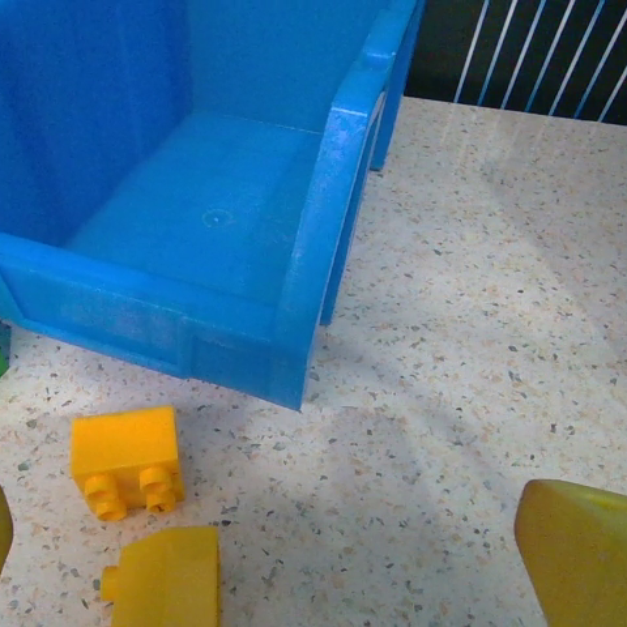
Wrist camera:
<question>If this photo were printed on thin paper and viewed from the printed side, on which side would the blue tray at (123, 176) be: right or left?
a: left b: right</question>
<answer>a</answer>
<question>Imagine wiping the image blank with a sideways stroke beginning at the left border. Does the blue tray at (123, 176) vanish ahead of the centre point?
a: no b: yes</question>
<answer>b</answer>
